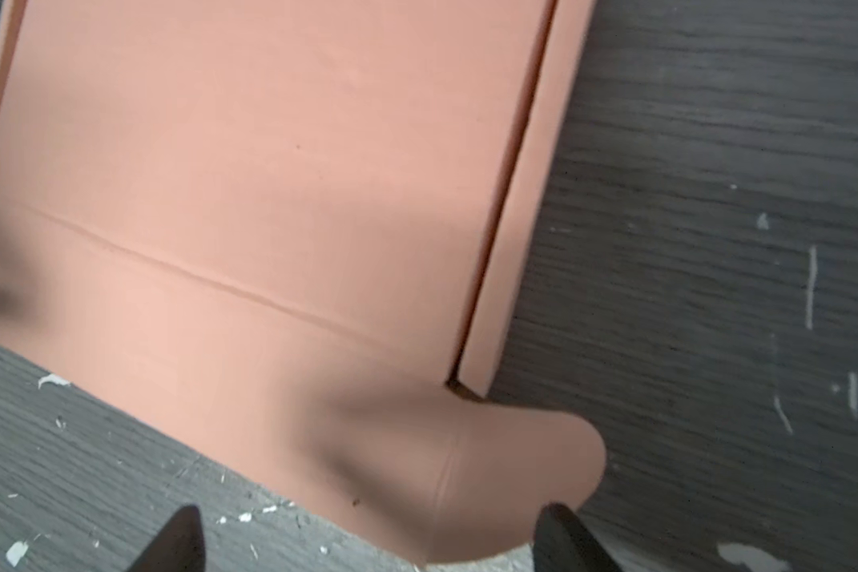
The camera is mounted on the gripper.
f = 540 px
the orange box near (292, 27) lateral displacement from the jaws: 1.6cm to the left
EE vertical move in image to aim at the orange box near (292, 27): Up
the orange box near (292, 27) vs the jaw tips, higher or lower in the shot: Higher
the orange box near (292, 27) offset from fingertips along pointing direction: 6.3cm
